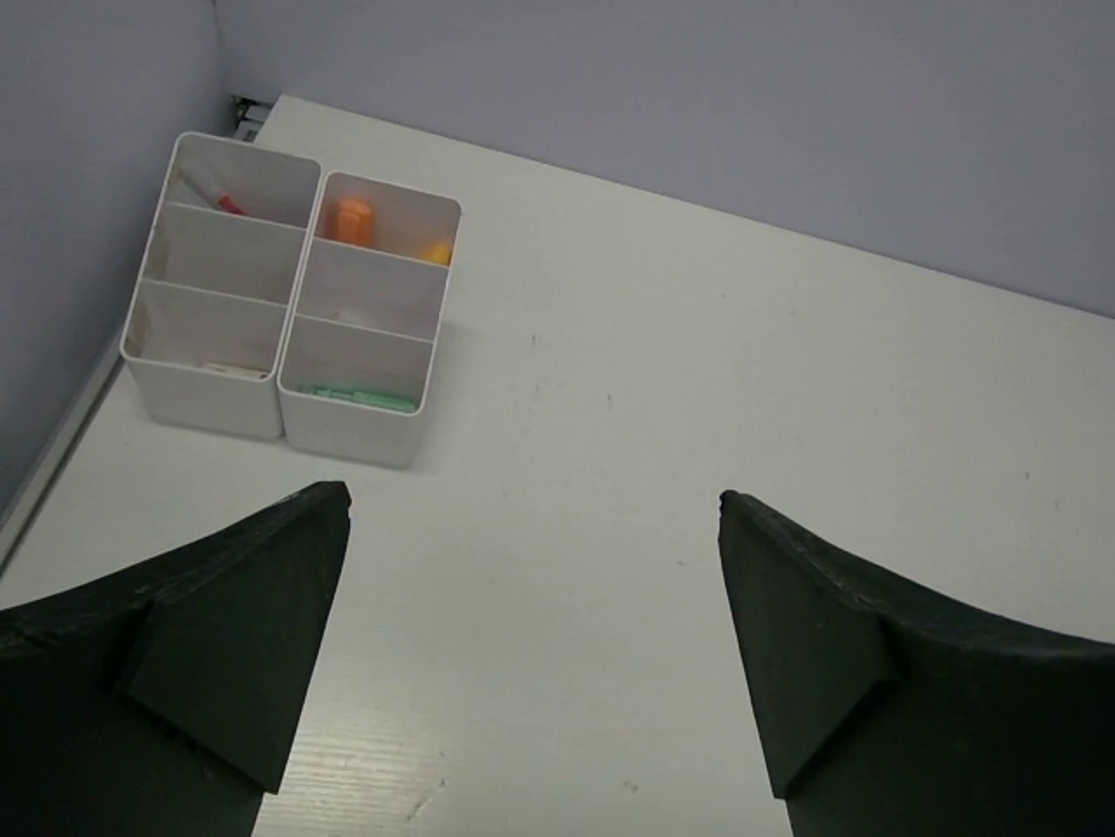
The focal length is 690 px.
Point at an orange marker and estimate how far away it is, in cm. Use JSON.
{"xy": [354, 213], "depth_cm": 47.1}
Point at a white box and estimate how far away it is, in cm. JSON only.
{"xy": [370, 304], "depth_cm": 49.8}
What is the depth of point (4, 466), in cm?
44.4
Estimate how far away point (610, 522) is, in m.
0.52
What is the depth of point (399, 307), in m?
0.50
